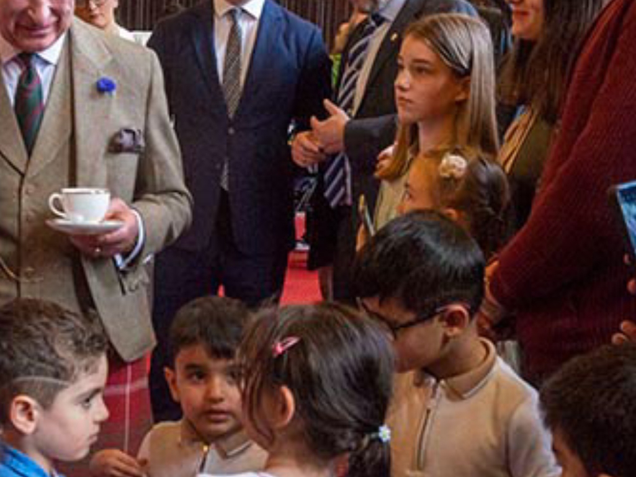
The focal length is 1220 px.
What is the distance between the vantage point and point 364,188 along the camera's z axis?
3807 millimetres

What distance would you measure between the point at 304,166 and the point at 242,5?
2.06ft

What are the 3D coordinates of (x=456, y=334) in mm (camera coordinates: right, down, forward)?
(245, 170, 2199)

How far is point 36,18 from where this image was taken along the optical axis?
228 centimetres

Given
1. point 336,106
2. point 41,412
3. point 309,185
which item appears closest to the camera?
point 41,412

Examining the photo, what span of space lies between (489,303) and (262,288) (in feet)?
6.06

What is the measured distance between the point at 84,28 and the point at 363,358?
1.04m

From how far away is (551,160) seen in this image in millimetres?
2195

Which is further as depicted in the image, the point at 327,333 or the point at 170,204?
the point at 170,204

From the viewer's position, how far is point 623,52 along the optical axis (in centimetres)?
202

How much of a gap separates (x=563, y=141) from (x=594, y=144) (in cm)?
13

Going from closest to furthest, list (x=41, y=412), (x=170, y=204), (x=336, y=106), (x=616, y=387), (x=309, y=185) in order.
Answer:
(x=616, y=387) < (x=41, y=412) < (x=170, y=204) < (x=336, y=106) < (x=309, y=185)

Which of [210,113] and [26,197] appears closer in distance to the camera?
[26,197]

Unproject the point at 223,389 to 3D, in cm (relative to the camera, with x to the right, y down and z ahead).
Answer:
(-19, 30, 246)

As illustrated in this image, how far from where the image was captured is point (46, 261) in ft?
7.70

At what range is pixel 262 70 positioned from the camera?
410 centimetres

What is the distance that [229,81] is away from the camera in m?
4.14

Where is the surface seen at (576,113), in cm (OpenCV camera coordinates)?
(44, -22, 213)

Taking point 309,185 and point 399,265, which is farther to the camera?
point 309,185

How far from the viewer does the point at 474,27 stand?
10.6ft

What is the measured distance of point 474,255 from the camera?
225cm

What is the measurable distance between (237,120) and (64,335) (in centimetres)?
209

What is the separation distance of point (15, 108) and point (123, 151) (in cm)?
23
